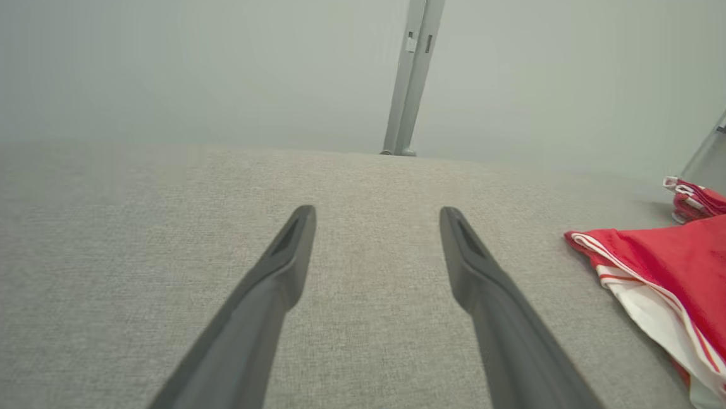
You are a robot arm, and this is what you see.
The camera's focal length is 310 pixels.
The point at (387, 45) is at a depth of 24.6 in.
Looking at the point at (702, 153) and the metal post near (412, 65), the camera sits closer to the metal post near (412, 65).
Given the point at (163, 220) and the point at (42, 320), the farther one from the lens is the point at (163, 220).
A straight line from the metal post near (412, 65) to the point at (163, 220) would be 23.1 in long.
The point at (124, 109) is at a depth of 24.0 in.
